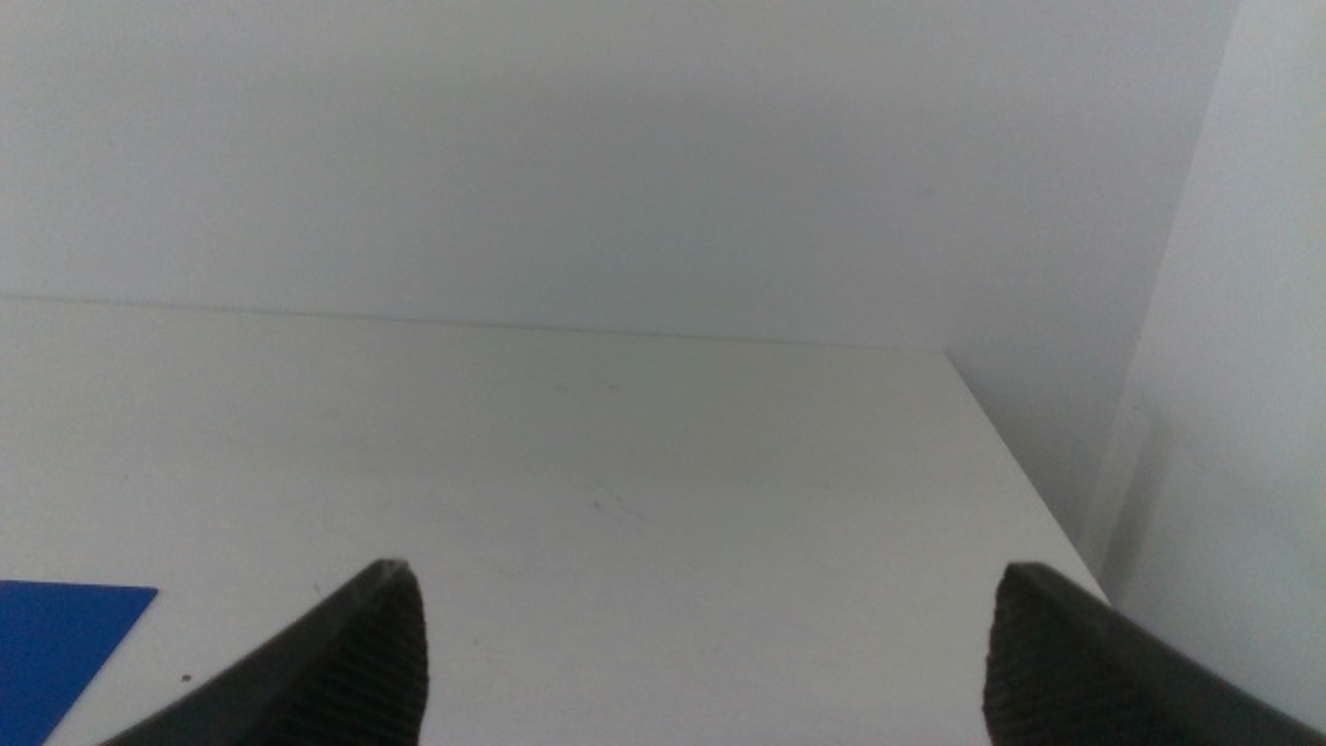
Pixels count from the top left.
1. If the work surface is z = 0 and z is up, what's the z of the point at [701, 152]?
Approximately 0.131 metres.
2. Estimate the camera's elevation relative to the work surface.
Approximately 0.256 metres.
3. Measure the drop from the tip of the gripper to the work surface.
Approximately 0.178 metres.
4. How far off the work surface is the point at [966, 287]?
Approximately 0.048 metres.
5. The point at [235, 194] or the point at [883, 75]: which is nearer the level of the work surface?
The point at [235, 194].
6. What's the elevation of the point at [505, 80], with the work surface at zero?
Approximately 0.168 metres.
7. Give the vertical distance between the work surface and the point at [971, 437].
Approximately 0.000 metres.
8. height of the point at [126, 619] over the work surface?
Approximately 0.000 metres.
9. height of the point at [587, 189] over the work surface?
Approximately 0.102 metres.
